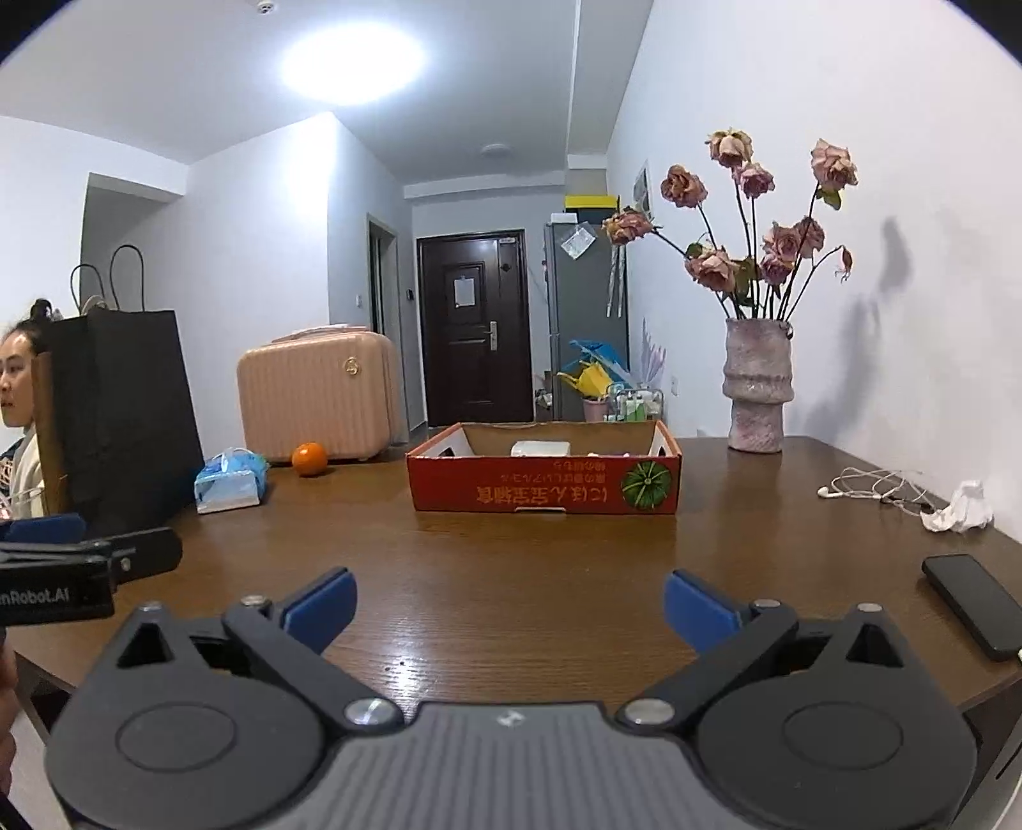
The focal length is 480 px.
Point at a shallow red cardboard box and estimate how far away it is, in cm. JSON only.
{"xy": [466, 468], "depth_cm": 56.6}
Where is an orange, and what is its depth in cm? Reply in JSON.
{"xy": [310, 456], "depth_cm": 77.2}
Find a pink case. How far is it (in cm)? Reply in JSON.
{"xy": [324, 384], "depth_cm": 81.6}
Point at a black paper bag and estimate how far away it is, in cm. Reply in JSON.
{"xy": [122, 396], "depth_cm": 49.3}
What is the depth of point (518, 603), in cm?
37.5
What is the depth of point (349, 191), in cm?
308.4
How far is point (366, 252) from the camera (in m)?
3.55
